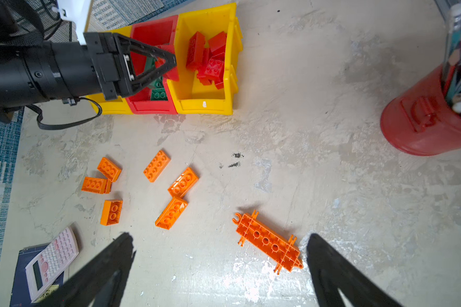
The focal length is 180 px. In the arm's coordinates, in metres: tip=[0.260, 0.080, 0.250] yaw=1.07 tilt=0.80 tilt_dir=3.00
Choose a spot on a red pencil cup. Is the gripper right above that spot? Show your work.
Red pencil cup: at (424, 119)
Going straight down, the gripper lands at: (265, 213)
Gap right in the image ≈ 0.187 m
Gap up in the image ≈ 0.100 m
Image right, in the arm's axes = (cos(yaw), sin(yaw)) = (cos(1.07), sin(1.07)) = (0.480, 0.877)
Image up, in the arm's axes = (-sin(yaw), cos(yaw)) = (-0.877, 0.480)
Move = gap right × image right + gap up × image up = 0.187 × (0.480, 0.877) + 0.100 × (-0.877, 0.480) = (0.002, 0.212) m
Target = tip + move = (0.260, 0.080) + (0.002, 0.212) = (0.262, 0.292) m
Length of the move = √(0.002² + 0.212²) = 0.212 m
Lined up (within 0.02 m)? 0.212 ≥ 0.02, so no
